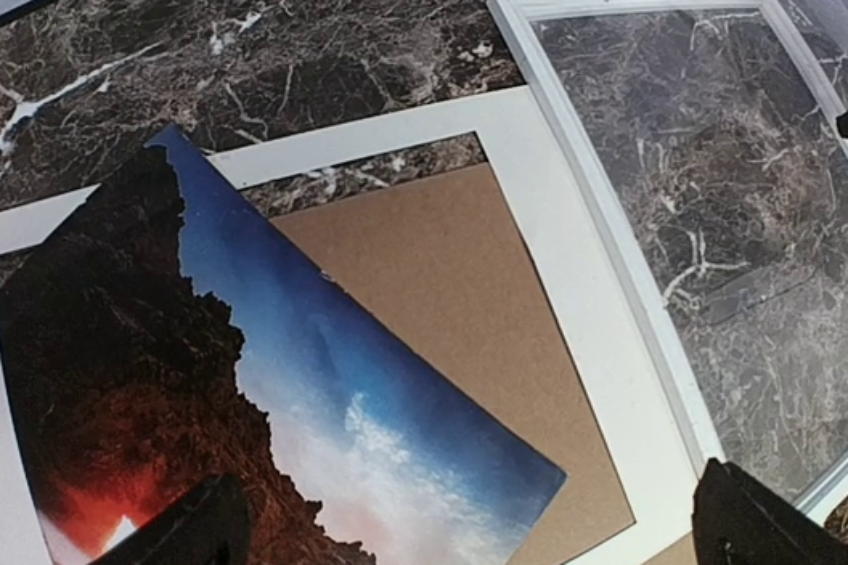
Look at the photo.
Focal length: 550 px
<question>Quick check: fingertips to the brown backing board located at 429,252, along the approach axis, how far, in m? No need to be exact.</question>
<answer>0.20 metres</answer>
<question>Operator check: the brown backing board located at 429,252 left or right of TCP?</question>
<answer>Left</answer>
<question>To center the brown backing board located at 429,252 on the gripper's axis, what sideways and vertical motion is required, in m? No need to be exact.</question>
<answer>0.02 metres left and 0.05 metres down</answer>
